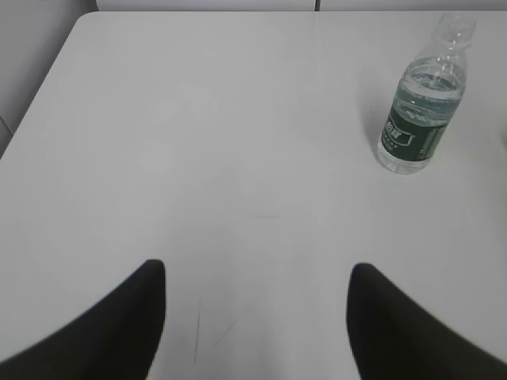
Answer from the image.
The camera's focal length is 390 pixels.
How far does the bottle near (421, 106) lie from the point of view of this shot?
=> approx. 375 millimetres
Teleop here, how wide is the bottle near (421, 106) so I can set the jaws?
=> approx. 60 millimetres
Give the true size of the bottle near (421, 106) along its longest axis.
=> approx. 166 millimetres
